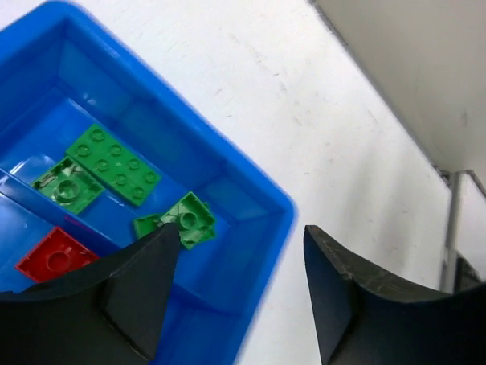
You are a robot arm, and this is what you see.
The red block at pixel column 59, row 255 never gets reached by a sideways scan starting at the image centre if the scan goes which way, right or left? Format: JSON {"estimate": "right"}
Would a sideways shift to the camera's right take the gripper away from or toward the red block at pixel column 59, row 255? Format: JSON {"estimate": "away from"}
